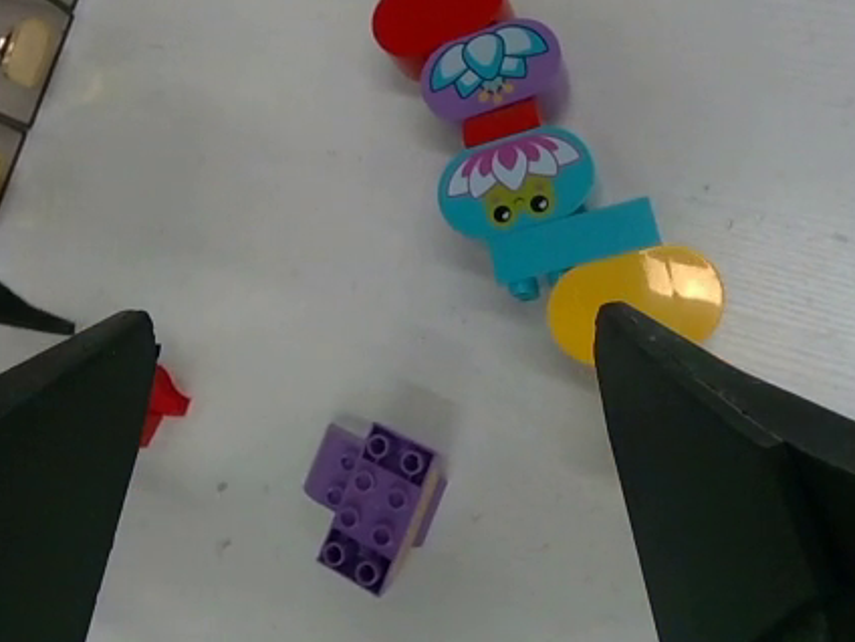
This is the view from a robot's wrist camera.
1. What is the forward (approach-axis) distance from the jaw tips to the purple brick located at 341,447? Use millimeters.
About 74 millimeters
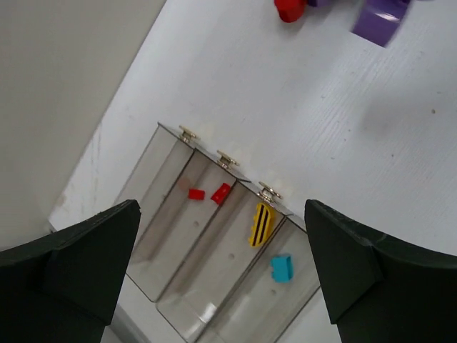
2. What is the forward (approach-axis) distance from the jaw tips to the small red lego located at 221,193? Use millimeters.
About 168 millimeters
